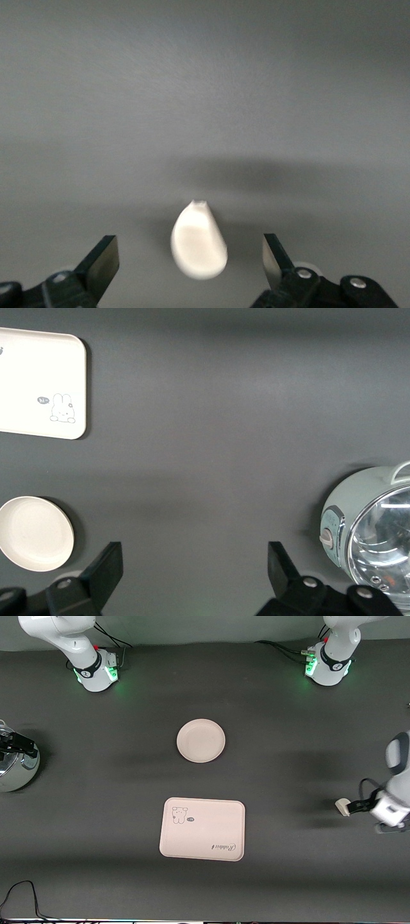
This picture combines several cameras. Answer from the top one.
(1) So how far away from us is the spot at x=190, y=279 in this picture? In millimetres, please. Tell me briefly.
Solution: 270mm or so.
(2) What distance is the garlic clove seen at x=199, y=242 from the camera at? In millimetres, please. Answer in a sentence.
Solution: The garlic clove seen at x=199, y=242 sits about 235mm away.
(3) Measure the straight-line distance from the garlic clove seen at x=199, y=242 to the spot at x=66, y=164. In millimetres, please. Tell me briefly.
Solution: 158mm
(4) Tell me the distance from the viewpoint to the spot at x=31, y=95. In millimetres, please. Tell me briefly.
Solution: Estimated at 247mm.
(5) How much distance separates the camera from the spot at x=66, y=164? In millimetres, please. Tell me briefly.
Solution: 256mm.
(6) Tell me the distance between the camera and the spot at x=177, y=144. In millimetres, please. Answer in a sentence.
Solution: The camera is 250mm from the spot at x=177, y=144.
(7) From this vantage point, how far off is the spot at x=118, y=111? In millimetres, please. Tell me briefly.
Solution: Estimated at 247mm.
